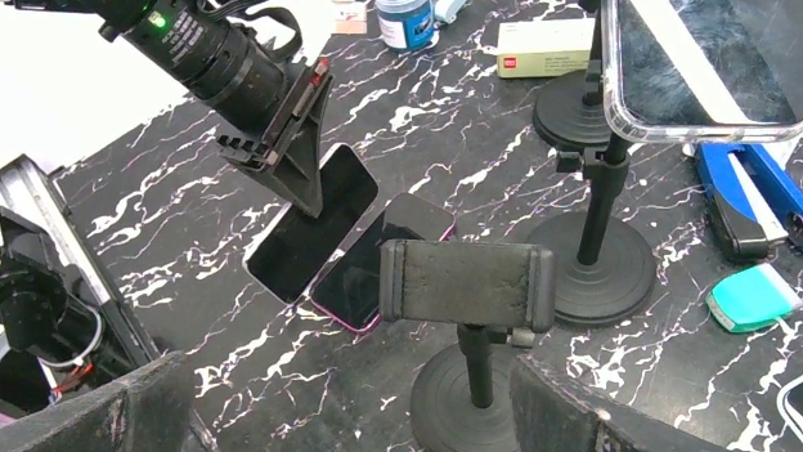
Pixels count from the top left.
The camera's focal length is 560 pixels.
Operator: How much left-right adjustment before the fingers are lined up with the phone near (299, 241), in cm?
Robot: 5.9 cm to the left to line up with the phone near (299, 241).
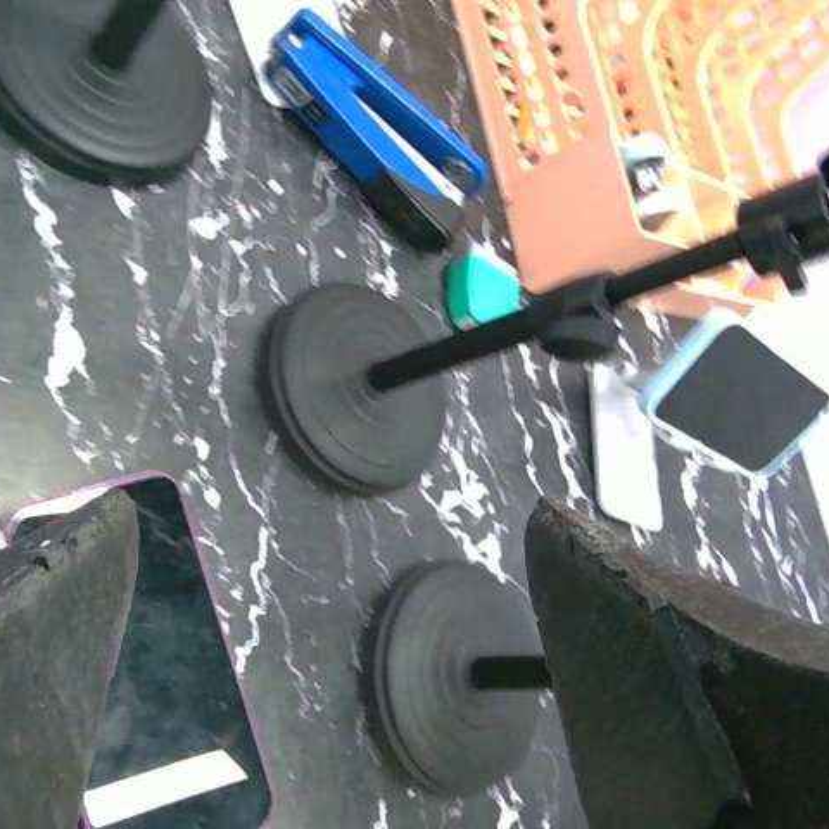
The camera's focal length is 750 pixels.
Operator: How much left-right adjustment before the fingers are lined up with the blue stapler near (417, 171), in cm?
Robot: 4.6 cm to the right to line up with the blue stapler near (417, 171).
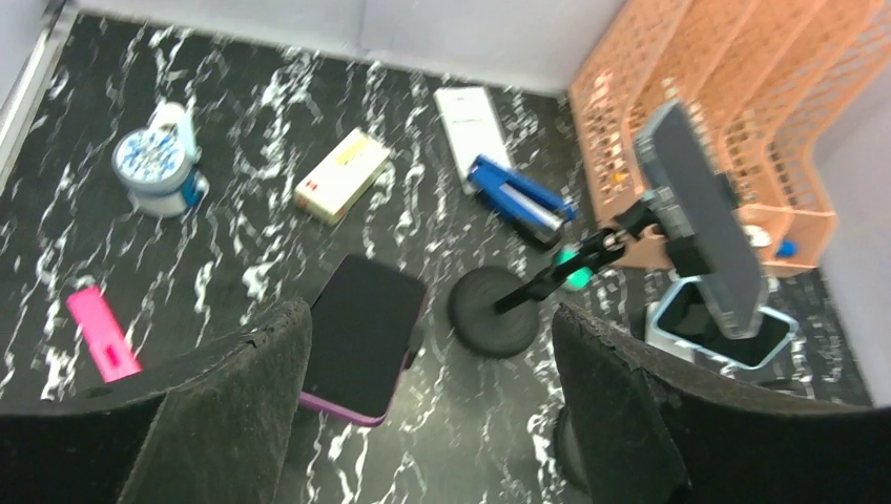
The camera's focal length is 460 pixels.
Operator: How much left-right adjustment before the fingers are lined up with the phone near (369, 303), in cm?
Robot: 4.5 cm to the left to line up with the phone near (369, 303).
